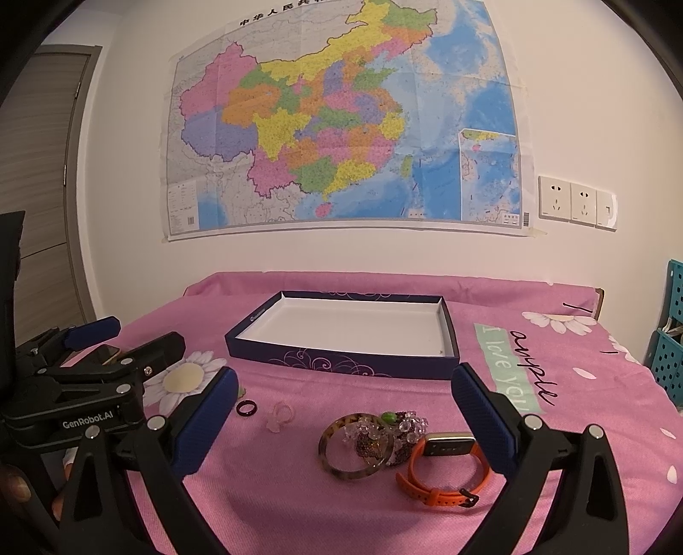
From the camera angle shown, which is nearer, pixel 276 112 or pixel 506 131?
pixel 506 131

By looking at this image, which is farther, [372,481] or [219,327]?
[219,327]

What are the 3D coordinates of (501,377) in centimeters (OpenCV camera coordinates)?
(18.7, 9.7, 25.8)

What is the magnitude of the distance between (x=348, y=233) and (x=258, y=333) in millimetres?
270

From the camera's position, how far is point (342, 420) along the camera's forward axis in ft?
0.688

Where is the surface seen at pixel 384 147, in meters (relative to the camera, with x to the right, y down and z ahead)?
(0.080, -0.287, 0.448)

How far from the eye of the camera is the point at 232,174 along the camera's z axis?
1.778ft

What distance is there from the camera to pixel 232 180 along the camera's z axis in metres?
0.547

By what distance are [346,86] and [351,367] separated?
53.0cm

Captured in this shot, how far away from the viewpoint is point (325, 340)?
0.373m

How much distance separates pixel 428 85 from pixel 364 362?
0.523 metres

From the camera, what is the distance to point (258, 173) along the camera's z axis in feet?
1.728

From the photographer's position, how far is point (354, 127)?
0.445m

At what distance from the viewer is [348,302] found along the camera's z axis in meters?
0.465

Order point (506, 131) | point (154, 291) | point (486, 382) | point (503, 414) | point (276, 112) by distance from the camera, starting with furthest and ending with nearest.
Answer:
1. point (154, 291)
2. point (276, 112)
3. point (506, 131)
4. point (486, 382)
5. point (503, 414)

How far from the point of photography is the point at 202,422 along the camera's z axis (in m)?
0.071

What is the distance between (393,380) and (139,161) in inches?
38.57
